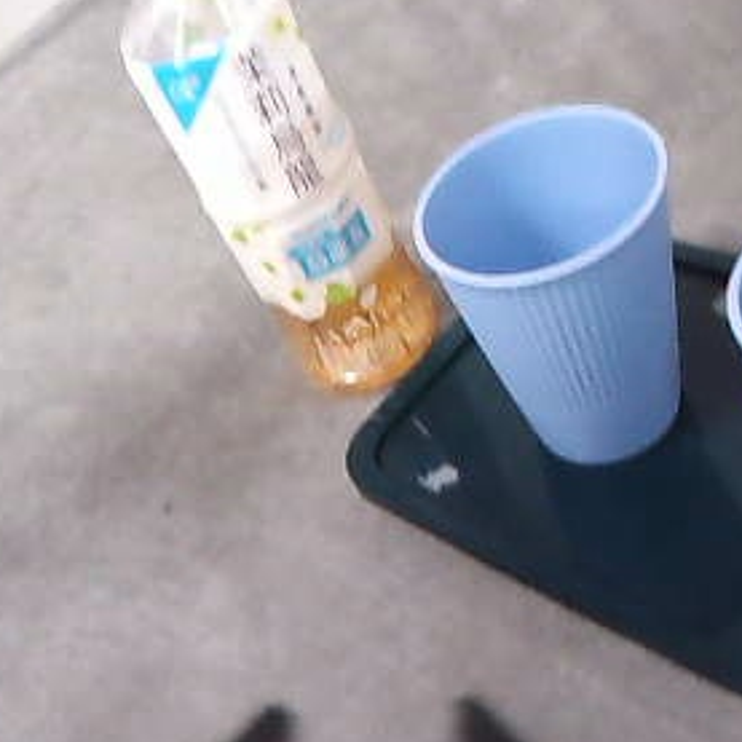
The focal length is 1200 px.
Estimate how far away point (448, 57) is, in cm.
65.4
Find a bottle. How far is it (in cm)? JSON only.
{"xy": [212, 46], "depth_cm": 40.5}
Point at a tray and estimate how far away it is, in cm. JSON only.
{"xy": [687, 547], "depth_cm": 40.5}
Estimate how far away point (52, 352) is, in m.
0.622
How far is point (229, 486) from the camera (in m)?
0.511
